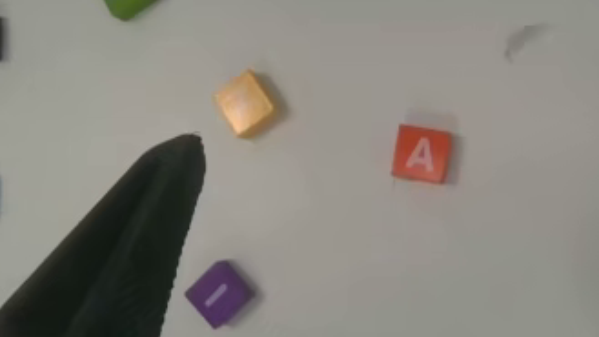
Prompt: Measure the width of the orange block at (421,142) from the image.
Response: 1.2 in.

